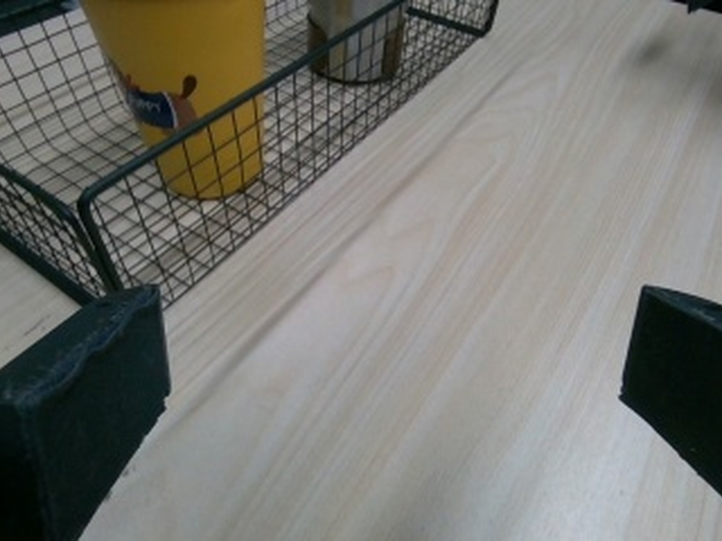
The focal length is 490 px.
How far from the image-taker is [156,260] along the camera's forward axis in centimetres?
23.5

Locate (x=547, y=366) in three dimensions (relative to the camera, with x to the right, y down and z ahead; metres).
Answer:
(0.081, 0.042, 0.215)

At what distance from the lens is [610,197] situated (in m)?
0.289

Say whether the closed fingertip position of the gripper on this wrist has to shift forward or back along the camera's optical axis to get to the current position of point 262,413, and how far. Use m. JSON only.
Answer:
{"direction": "forward", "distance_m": 0.080}

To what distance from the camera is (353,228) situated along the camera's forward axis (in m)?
0.262

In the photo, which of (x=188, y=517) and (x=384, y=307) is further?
(x=384, y=307)

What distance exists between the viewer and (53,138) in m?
0.286

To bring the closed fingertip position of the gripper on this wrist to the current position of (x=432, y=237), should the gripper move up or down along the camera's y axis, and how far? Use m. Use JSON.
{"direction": "up", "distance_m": 0.025}

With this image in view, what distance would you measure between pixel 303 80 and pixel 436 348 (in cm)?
23.0

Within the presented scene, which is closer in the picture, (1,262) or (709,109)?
(1,262)

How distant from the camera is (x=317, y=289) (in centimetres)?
23.5

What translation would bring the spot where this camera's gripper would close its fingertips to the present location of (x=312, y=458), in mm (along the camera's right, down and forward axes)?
(-26, 64, 71)

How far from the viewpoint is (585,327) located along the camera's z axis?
229 mm

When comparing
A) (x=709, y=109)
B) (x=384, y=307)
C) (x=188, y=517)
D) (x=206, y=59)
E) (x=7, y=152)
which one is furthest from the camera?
(x=709, y=109)

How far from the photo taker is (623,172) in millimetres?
304

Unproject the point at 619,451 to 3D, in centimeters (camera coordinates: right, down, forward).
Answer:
(10.1, 7.1, 19.2)

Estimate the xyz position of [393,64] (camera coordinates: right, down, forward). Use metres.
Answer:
(0.023, -0.147, 0.348)

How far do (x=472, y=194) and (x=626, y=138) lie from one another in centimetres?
12.8

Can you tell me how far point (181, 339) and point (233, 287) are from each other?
34mm

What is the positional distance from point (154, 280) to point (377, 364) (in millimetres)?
114

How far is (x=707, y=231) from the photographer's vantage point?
274mm

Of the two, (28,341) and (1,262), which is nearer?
(28,341)

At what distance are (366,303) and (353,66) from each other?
187mm

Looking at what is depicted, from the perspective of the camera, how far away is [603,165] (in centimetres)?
30.7

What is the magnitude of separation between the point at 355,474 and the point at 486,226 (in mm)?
149

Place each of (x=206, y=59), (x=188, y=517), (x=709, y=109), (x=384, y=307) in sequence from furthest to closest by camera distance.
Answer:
(x=709, y=109) > (x=384, y=307) > (x=206, y=59) > (x=188, y=517)

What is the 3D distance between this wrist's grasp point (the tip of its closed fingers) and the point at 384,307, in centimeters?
11.7
